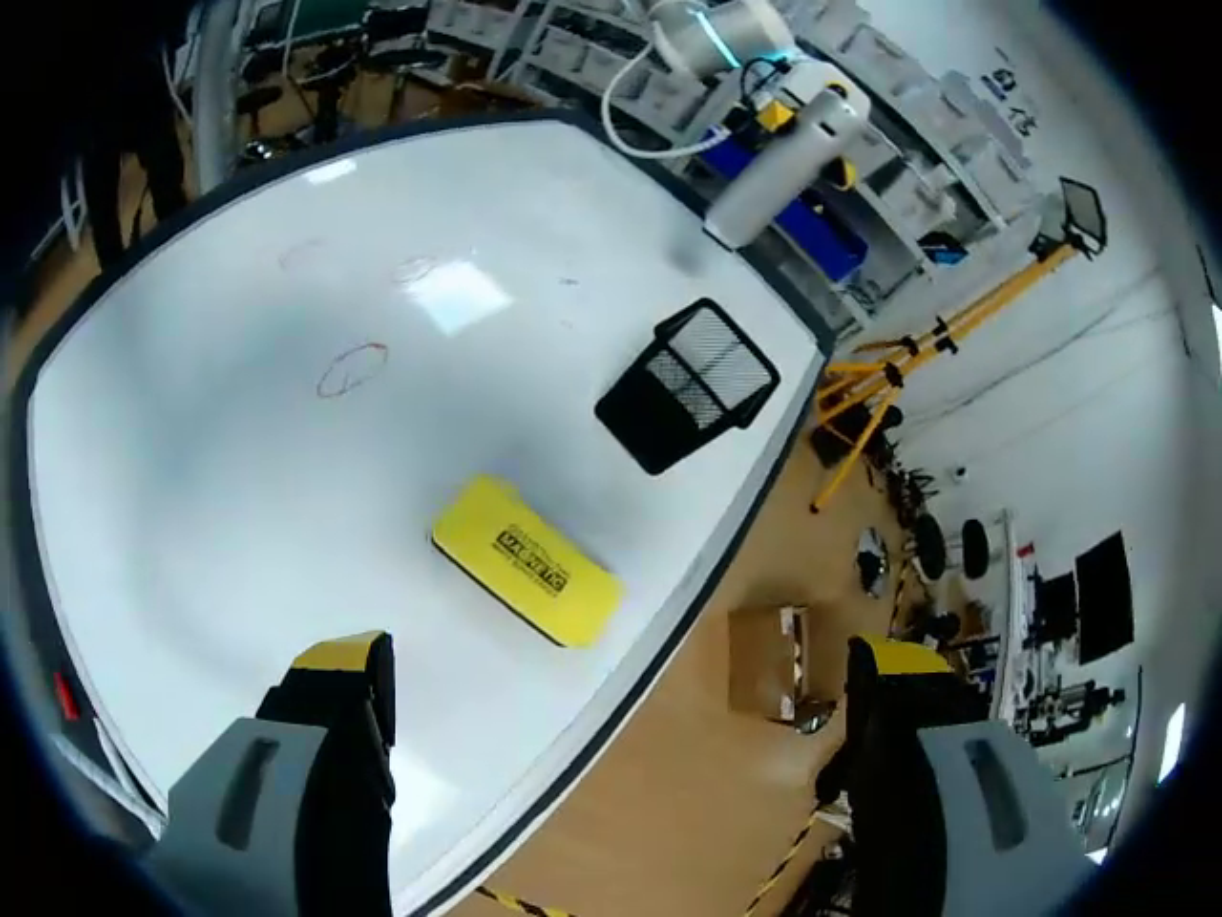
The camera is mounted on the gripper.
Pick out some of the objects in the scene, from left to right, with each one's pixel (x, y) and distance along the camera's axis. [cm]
1. yellow whiteboard eraser: [487, 530], 20.8 cm
2. black mesh pen holder: [734, 356], 27.1 cm
3. cardboard box: [770, 677], 99.8 cm

